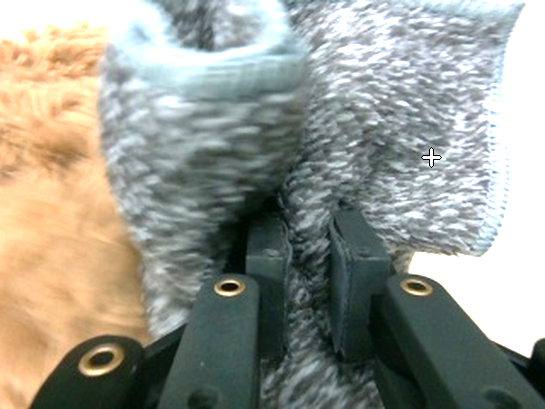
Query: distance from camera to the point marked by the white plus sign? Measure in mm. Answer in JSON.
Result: {"estimate_mm": 99}
